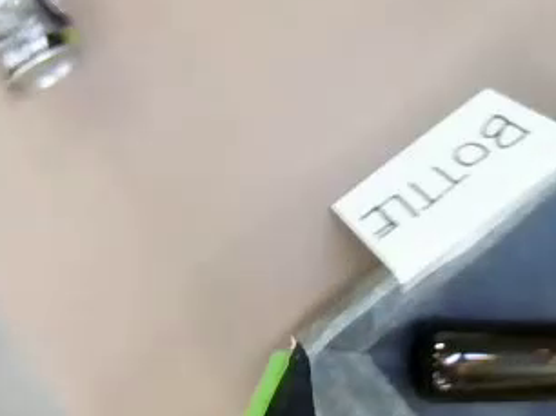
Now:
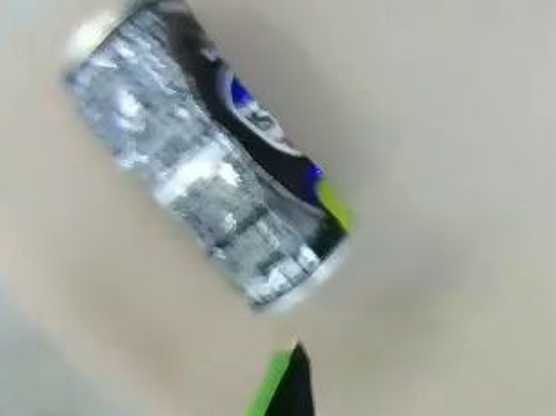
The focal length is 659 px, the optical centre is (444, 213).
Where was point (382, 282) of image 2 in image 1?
[98, 116]
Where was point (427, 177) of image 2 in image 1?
[139, 53]
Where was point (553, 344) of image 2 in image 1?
[203, 186]
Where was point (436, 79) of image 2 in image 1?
out of view
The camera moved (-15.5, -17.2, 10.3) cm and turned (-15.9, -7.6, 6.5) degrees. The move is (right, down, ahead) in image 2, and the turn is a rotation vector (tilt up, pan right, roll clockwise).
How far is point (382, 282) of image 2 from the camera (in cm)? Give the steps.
Match in image 1: (98, 116)
Lens distortion: too large to triangulate
Estimated depth: about 27.2 cm
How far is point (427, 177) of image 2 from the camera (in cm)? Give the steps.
Match in image 1: (139, 53)
Lens distortion: too large to triangulate
Estimated depth: about 26.5 cm
